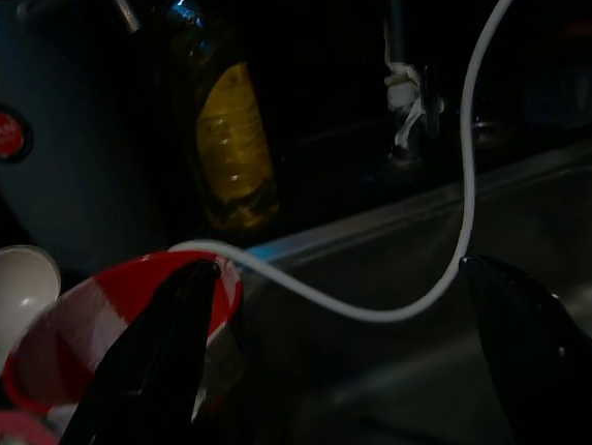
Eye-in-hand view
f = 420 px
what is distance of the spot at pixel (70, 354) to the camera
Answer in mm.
262

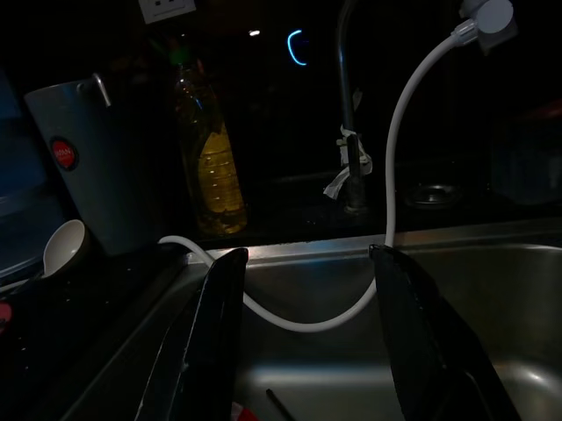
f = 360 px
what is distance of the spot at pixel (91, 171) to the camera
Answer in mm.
477

